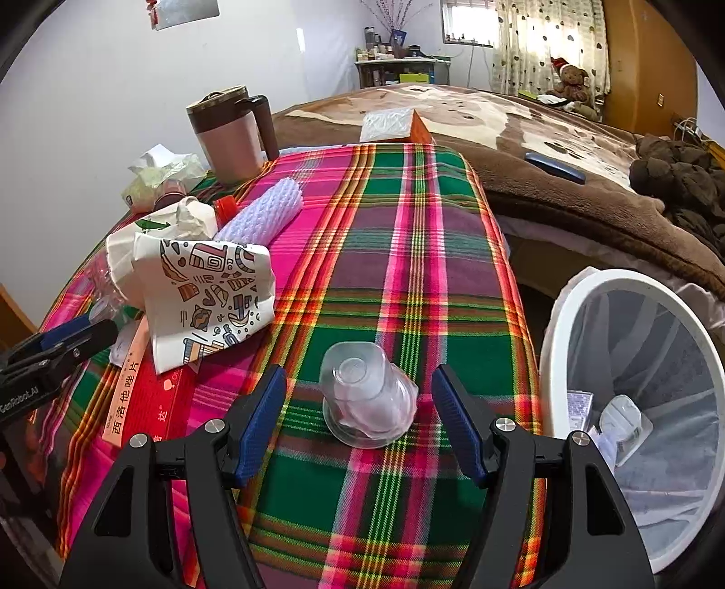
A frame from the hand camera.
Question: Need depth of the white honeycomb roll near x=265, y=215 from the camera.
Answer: 20.3 centimetres.

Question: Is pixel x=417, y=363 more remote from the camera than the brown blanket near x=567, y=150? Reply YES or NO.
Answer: NO.

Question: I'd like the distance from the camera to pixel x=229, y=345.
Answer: 14.4 centimetres.

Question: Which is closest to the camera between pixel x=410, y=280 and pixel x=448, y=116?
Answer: Pixel x=410, y=280.

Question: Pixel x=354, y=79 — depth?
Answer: 182.3 centimetres.

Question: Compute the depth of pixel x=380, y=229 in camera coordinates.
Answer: 21.7 centimetres.

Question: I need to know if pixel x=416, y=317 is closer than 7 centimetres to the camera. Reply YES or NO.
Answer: NO.

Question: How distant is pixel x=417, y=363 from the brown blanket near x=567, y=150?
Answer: 85.9 centimetres.

